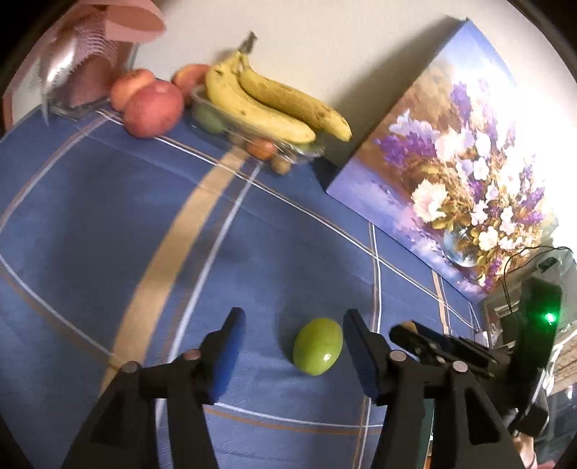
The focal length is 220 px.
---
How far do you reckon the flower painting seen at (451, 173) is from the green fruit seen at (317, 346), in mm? 324 millimeters.
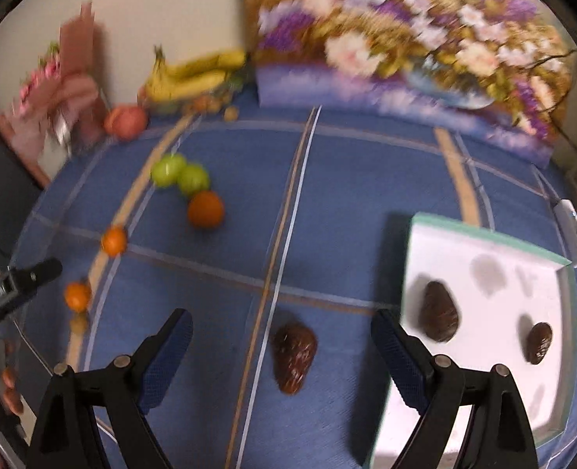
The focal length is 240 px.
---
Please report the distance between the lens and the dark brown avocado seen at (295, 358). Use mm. 155 millimeters.
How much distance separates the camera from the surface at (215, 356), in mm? 182 millimeters.
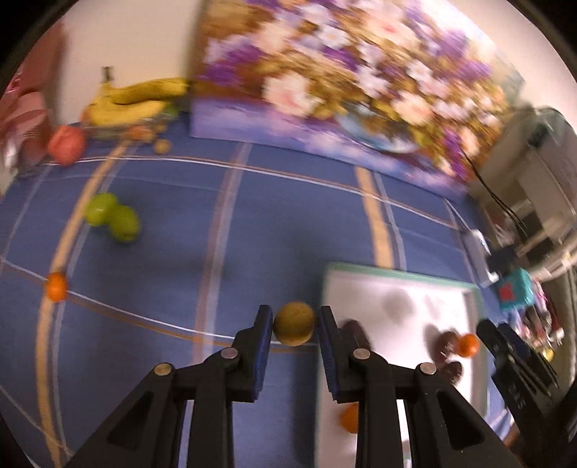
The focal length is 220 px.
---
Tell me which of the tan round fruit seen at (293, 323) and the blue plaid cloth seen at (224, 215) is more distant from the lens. The blue plaid cloth.
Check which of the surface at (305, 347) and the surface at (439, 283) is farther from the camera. The surface at (439, 283).
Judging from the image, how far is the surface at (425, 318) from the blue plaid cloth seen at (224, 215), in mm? 301 millimeters.
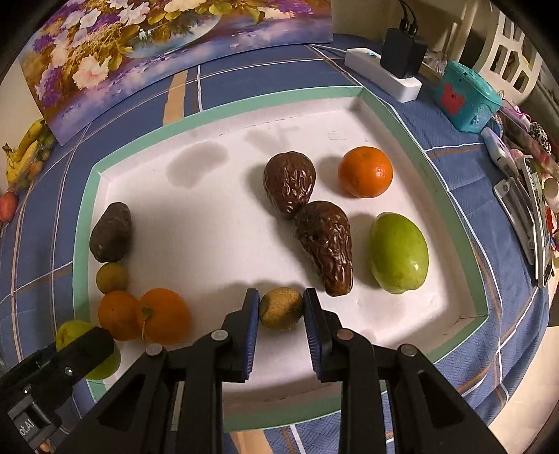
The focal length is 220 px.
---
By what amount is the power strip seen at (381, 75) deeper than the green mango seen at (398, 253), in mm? 92 millimeters.
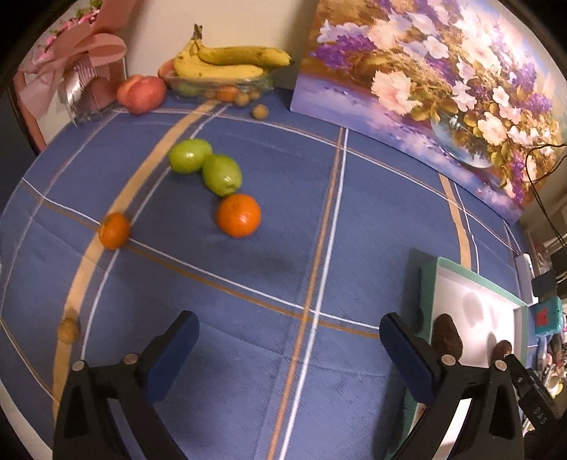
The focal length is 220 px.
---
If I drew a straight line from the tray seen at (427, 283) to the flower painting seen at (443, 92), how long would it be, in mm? 303 millimeters.
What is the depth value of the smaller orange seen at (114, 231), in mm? 155 millimeters.
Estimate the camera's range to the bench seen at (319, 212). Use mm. 224 millimeters.
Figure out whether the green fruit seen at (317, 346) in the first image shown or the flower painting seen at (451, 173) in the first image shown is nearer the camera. The green fruit.
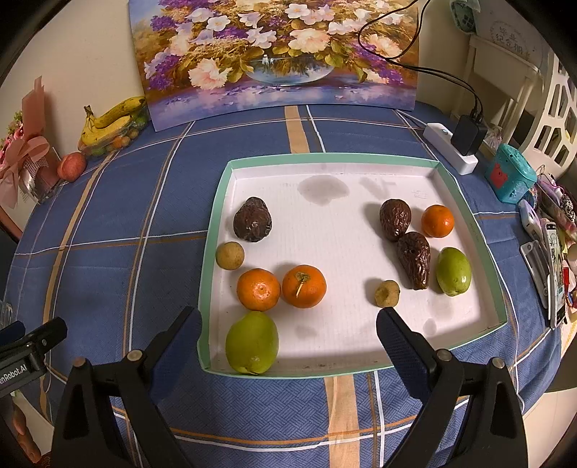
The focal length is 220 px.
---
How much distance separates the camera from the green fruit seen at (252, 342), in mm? 146 millimeters.
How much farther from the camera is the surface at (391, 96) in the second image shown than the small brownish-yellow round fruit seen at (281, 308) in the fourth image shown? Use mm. 190 millimeters.
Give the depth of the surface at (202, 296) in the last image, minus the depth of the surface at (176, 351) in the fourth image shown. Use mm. 104 millimeters.
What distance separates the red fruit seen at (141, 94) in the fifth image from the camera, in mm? 233 millimeters.
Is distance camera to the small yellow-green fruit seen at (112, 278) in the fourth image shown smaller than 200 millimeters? Yes.
